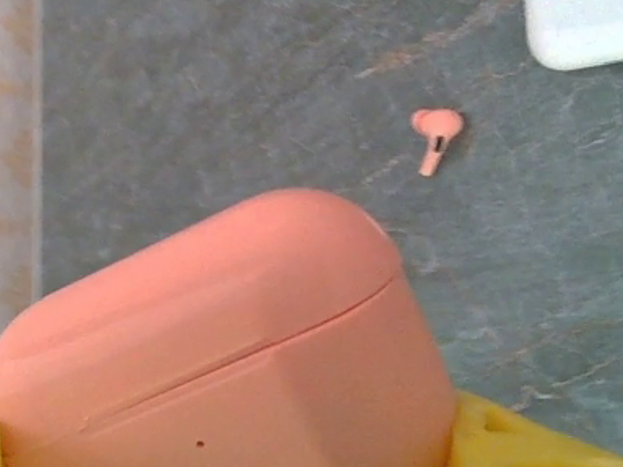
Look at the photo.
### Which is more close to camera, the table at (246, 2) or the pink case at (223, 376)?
The closer one is the pink case.

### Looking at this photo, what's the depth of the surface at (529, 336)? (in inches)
Close to 11.0 in.

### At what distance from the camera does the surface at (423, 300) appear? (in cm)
That's 30.9 cm.

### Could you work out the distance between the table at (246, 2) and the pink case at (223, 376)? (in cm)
Roughly 34.3 cm.

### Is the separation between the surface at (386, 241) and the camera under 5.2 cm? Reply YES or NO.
NO.

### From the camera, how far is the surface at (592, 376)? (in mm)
Roughly 263 mm.

